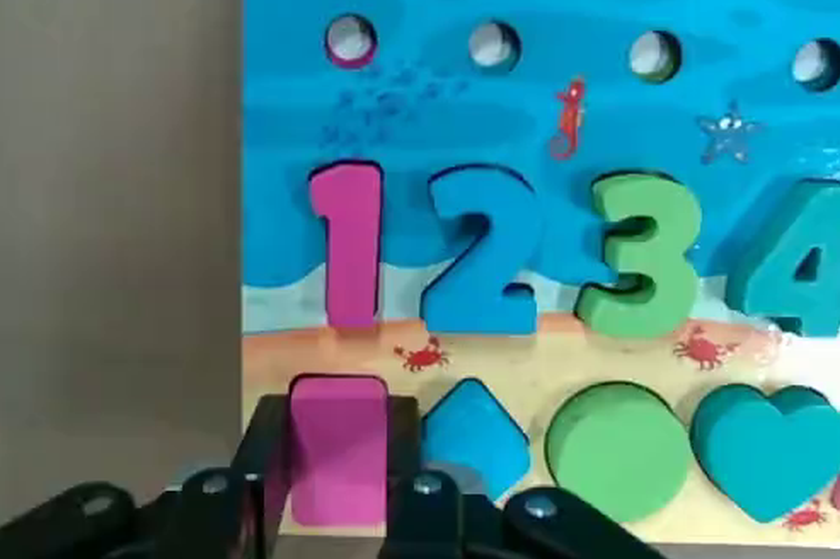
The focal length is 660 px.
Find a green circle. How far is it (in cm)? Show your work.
Pixel: (615, 450)
Edge pixels: (557, 408), (682, 485)
Span in the image = √((682 - 557)² + (485 - 408)²) = 147 px
Real span ≈ 3.6 cm
Distance from the camera = focal length · real span / span in the image = 660 · 3.6 / 147 = 16.2 cm
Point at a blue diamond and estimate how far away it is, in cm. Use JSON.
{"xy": [476, 437], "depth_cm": 15.9}
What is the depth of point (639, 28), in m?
0.147
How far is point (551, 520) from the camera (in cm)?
9.8
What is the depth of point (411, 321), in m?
0.159
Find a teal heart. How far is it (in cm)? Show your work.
Pixel: (769, 450)
Edge pixels: (718, 389), (820, 491)
Span in the image = √((820 - 718)² + (491 - 389)²) = 144 px
Real span ≈ 3.6 cm
Distance from the camera = focal length · real span / span in the image = 660 · 3.6 / 144 = 16.5 cm
